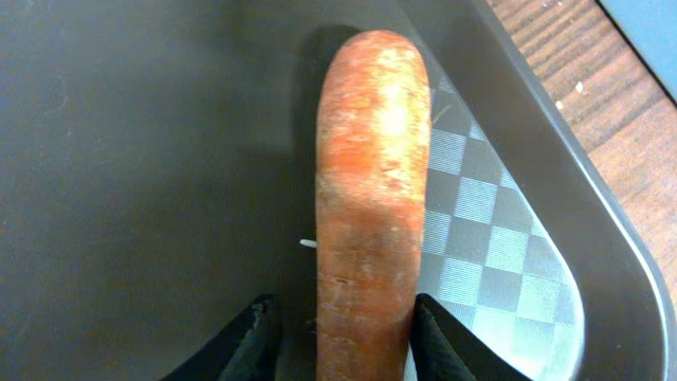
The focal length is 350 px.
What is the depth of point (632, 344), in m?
0.09
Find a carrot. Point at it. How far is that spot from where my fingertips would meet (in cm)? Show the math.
Where the fingertips would meet: pixel (337, 313), depth ≈ 9.5 cm
Carrot: pixel (374, 100), depth ≈ 7.9 cm
Ahead = object depth − fingertip depth = 7.9 − 9.5 = -1.6 cm
Right of the fingertips ≈ 0.9 cm
Down from the fingertips ≈ -5.5 cm
Straight-line distance = √(ahead² + right² + down²) = √((-1.6)² + 0.9² + (-5.5)²) = 5.8 cm
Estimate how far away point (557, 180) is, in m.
0.10
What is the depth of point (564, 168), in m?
0.10
